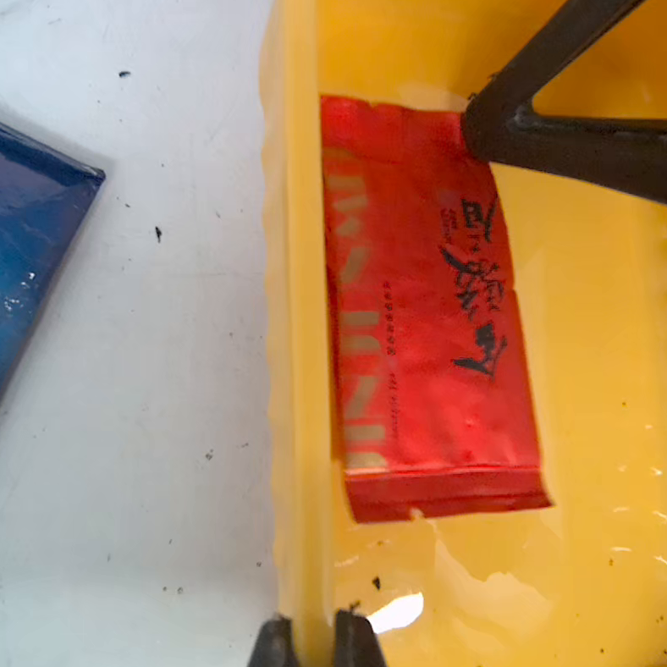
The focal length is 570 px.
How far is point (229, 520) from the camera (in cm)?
16.8
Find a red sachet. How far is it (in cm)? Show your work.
Location: (432, 384)
Edge pixels: (405, 108), (450, 514)
Size in pixels = √((450 - 405)² + (514 - 108)²) = 408 px
Actual size ≈ 10.1 cm
Distance = focal length × actual size / size in pixels = 570 × 10.1 / 408 = 14.1 cm
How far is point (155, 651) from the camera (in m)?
0.160
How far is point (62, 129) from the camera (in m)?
0.177
